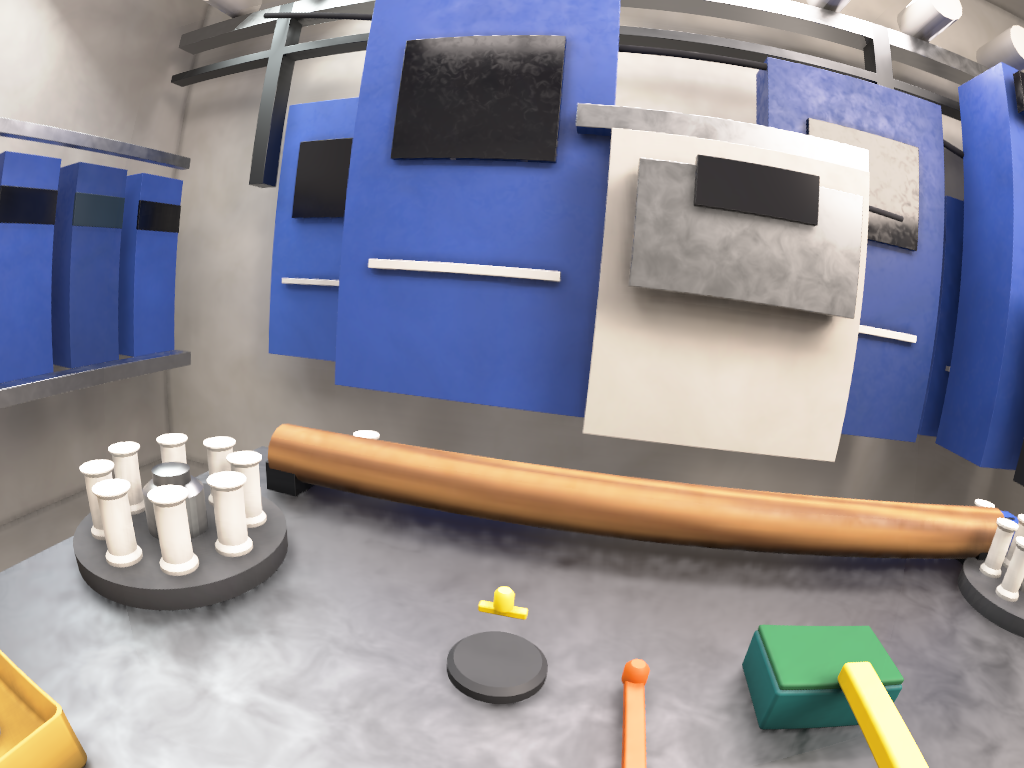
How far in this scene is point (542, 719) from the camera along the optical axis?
1.256 ft

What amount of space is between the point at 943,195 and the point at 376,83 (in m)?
1.978

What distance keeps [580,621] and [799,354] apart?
973 millimetres

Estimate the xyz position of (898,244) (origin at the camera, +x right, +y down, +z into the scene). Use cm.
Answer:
(129.0, -46.6, 135.6)

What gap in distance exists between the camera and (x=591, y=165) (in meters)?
1.353

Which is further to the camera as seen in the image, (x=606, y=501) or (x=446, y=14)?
(x=446, y=14)

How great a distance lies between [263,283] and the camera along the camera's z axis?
7.531ft

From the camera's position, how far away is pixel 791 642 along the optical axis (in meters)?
0.405

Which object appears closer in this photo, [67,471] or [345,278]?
[345,278]

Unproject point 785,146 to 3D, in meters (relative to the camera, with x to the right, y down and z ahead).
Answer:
(0.744, -0.646, 1.176)

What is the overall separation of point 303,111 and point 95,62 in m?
1.178

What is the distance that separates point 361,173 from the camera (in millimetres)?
1476

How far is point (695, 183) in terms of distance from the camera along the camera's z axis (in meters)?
1.055

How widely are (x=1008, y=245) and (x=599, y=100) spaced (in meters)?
1.408

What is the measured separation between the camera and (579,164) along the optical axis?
4.457ft

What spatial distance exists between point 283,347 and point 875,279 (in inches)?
90.35

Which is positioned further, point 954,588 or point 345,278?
point 345,278

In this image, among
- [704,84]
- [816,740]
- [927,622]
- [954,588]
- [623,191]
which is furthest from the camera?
[704,84]

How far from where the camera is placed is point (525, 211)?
1.409 metres

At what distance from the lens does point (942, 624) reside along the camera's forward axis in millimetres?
472

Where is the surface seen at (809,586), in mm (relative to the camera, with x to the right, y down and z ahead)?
(414, 282, 604)

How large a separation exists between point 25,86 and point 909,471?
4.258 m

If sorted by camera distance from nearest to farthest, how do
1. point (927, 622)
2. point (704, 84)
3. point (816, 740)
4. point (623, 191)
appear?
point (816, 740) < point (927, 622) < point (623, 191) < point (704, 84)
